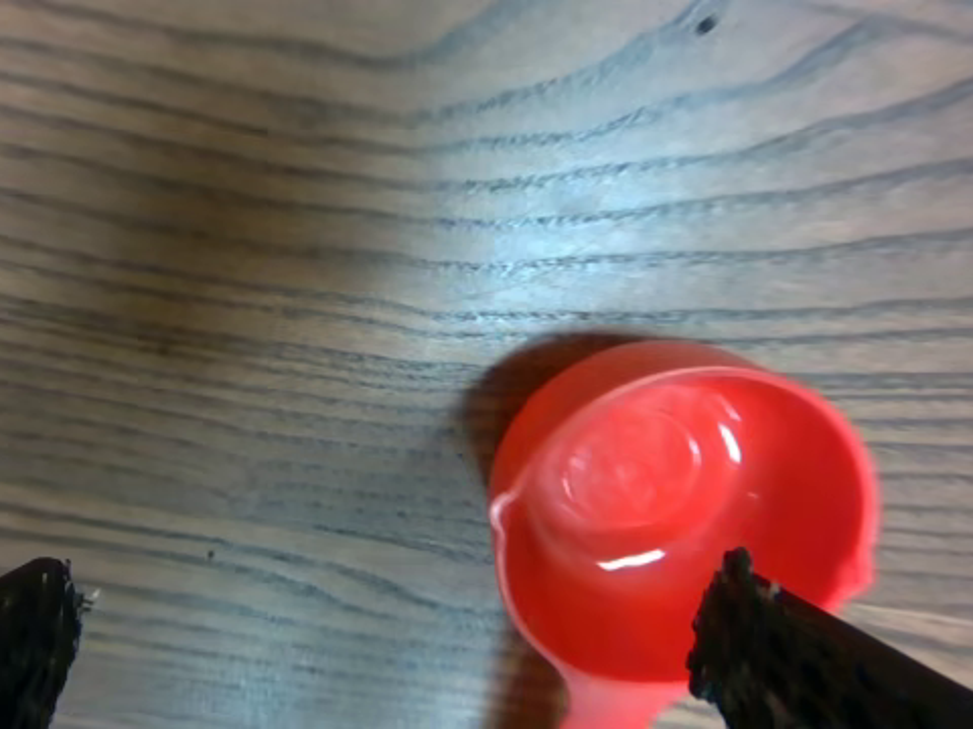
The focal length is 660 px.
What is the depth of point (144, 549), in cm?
14.2
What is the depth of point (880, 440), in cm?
14.1
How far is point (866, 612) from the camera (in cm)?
15.0
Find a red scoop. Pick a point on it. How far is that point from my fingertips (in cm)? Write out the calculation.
Where the fingertips would meet: at (392, 598), depth: about 9.5 cm
Red scoop: at (678, 458), depth: about 13.5 cm
Ahead = object depth - fingertip depth = 13.5 - 9.5 = 4.0 cm
Right of the fingertips: about 5.8 cm
Down from the fingertips: about -1.5 cm
Distance = sqrt(ahead^2 + right^2 + down^2) = sqrt(4.0^2 + 5.8^2 + (-1.5)^2) = 7.2 cm
